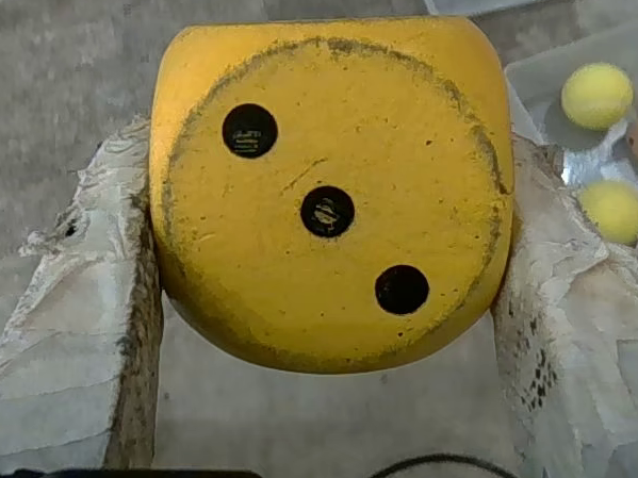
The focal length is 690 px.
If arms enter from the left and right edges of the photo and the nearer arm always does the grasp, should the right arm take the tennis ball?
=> Yes.
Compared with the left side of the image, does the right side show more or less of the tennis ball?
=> More.
